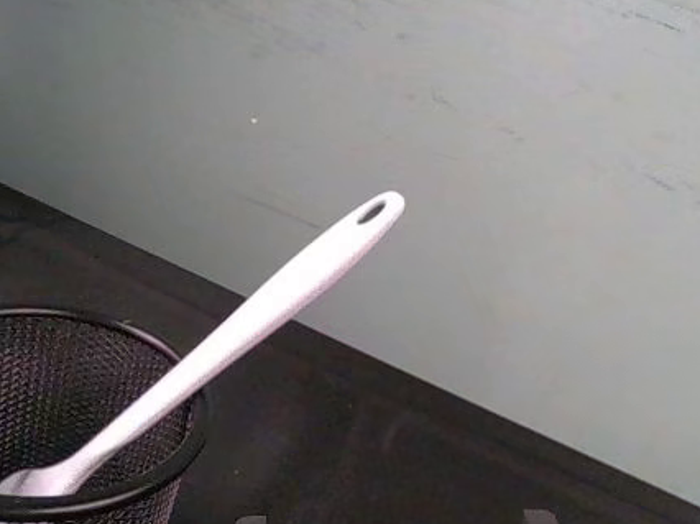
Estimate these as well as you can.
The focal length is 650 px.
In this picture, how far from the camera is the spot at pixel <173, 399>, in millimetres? Roughly 190 mm.
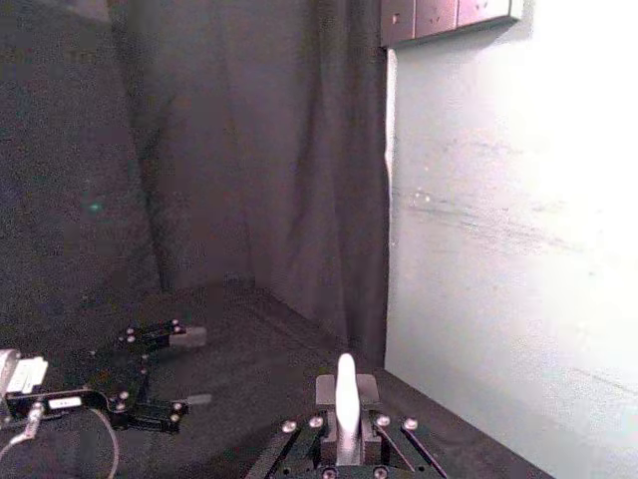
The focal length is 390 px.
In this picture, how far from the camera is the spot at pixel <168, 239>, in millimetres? Roughly 788 mm.
